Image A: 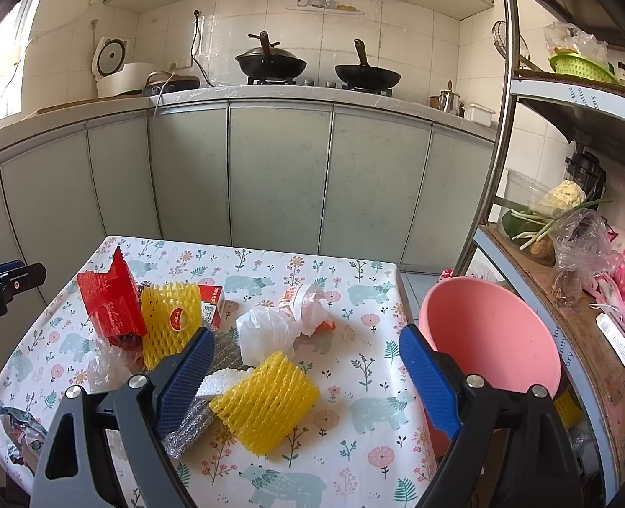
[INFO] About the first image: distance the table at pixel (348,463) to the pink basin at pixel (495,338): 31 centimetres
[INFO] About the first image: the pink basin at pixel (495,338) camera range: 32 centimetres
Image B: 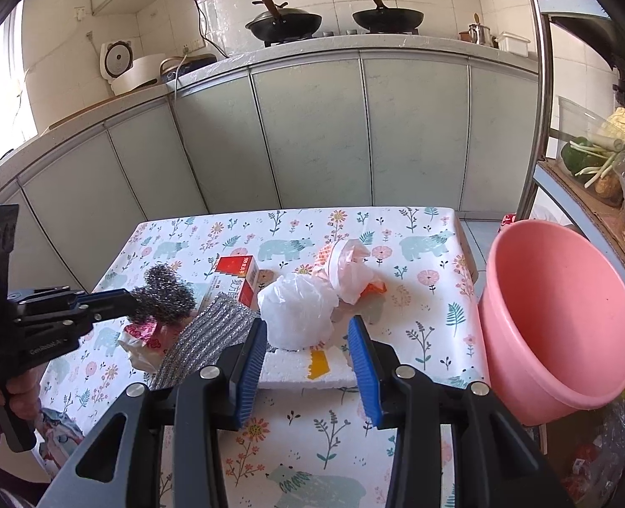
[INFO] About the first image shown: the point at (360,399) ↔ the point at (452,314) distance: 22 centimetres
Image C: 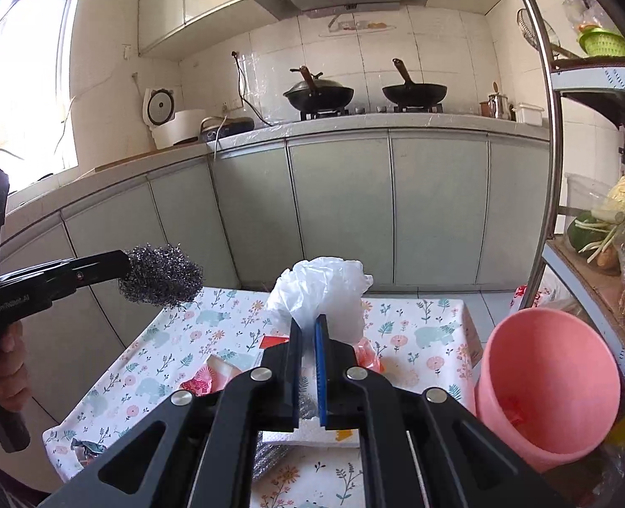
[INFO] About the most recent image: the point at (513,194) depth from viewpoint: 79 centimetres
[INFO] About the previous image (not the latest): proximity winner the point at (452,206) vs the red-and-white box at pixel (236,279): The red-and-white box at pixel (236,279)
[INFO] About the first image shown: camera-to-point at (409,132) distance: 87 centimetres
